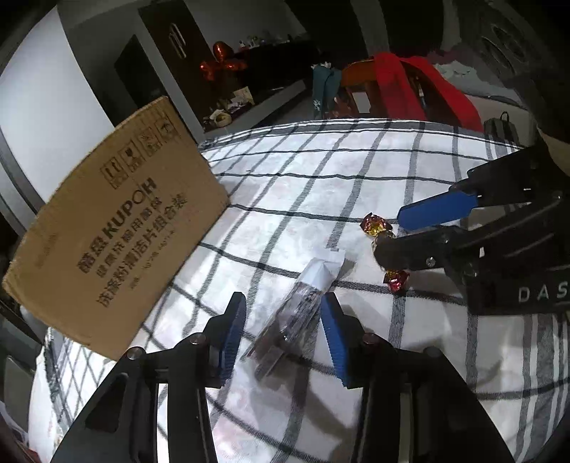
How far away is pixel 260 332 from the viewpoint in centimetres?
13.1

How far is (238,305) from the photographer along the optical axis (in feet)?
0.35

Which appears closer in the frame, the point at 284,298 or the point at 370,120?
the point at 284,298

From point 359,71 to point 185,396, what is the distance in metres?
0.67

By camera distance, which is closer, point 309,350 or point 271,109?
point 309,350

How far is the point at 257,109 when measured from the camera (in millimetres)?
2254

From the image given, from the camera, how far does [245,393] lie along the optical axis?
0.386ft

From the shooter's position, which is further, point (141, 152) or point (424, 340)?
point (141, 152)

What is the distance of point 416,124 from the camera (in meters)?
0.24

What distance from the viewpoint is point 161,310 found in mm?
190

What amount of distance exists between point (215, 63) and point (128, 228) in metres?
2.75

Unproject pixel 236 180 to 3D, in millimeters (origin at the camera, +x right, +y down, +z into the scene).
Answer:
(-66, -89, 299)

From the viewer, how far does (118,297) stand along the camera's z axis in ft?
0.52

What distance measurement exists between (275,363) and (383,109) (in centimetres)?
63.5

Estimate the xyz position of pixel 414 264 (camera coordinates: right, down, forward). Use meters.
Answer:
(0.066, 0.011, 0.096)

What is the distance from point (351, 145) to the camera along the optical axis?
0.26m

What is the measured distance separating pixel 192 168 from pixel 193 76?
2566 millimetres

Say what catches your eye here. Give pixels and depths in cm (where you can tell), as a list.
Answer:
- brown cardboard box (118, 228): 14.9 cm
- checked tablecloth (321, 171): 24.2 cm
- long clear-and-white snack packet (303, 303)
- gold-and-red wrapped candy (374, 226): 15.4 cm
